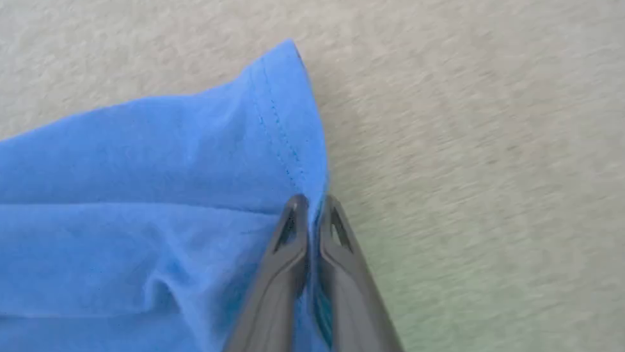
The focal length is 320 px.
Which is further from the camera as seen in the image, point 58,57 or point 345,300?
point 58,57

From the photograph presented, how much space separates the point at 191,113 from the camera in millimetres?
118

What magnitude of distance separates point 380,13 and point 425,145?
2.54 inches

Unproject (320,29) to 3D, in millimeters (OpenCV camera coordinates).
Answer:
(3, -65, 137)

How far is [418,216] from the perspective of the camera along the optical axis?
0.12 metres

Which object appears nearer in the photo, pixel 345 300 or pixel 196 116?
pixel 345 300

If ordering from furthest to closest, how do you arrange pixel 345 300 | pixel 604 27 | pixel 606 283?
pixel 604 27 > pixel 606 283 > pixel 345 300

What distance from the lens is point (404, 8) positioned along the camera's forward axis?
13.8cm

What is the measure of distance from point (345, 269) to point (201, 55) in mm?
114

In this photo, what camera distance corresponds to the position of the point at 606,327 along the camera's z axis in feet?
0.34

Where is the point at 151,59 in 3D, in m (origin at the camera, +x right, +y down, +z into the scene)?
(-0.072, -0.052, 0.138)

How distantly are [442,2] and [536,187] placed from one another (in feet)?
0.29

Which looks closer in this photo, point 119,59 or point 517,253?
point 517,253

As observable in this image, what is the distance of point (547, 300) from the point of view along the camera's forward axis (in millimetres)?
107

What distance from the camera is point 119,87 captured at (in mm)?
136

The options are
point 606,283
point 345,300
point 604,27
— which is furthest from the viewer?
point 604,27

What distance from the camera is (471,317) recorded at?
10.8cm

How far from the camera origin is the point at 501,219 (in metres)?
0.11

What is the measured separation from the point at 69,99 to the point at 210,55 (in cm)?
6.6

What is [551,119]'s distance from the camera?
0.398 ft

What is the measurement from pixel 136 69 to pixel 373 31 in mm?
107

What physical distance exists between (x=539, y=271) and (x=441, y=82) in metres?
0.08

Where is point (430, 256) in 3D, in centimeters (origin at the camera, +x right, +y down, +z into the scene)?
(4.2, 2.9, 11.2)
